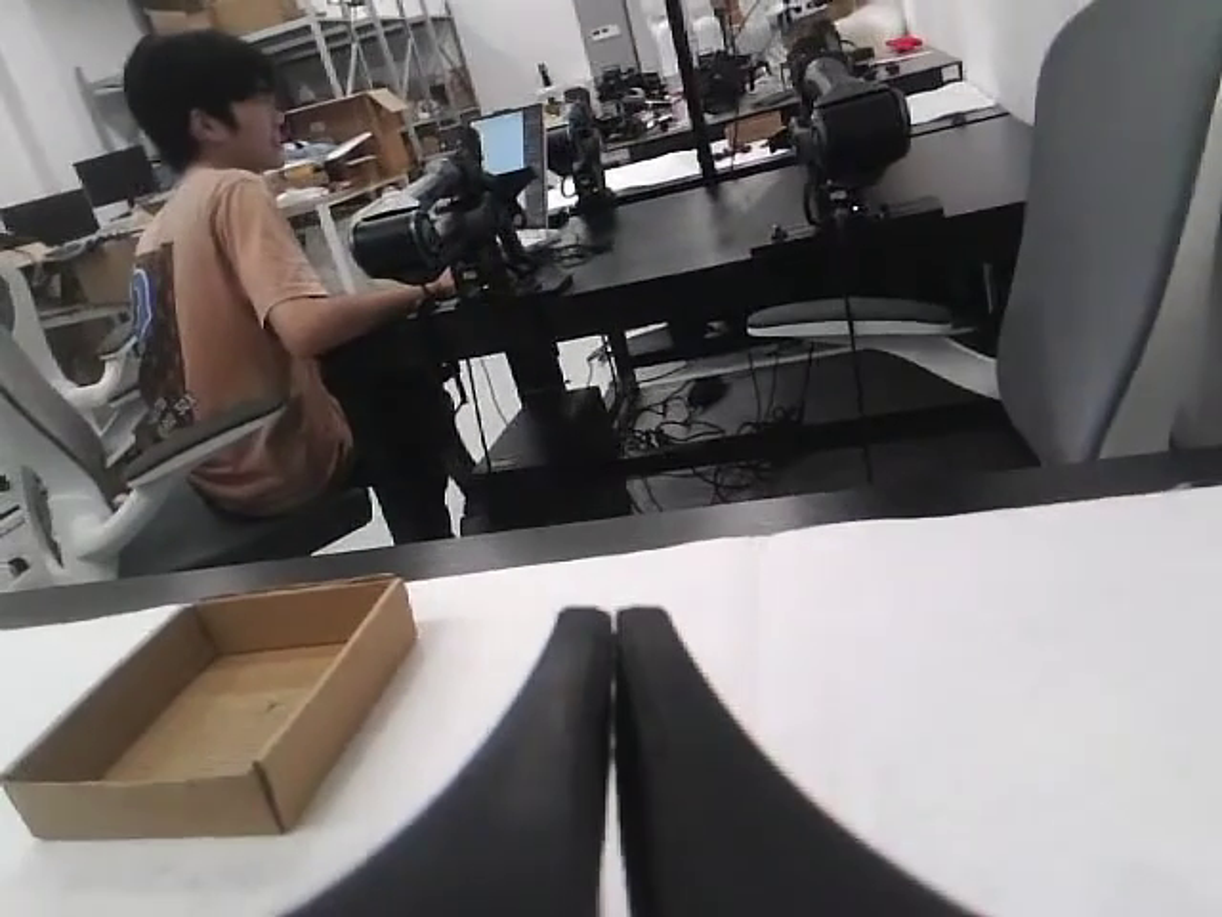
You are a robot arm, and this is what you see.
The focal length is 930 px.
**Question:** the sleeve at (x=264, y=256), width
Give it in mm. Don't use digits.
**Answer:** One hundred fourteen millimetres

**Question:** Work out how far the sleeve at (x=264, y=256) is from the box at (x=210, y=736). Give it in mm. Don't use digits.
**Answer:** One thousand one hundred sixty-seven millimetres

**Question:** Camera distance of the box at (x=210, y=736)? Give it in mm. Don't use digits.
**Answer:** Five hundred ten millimetres

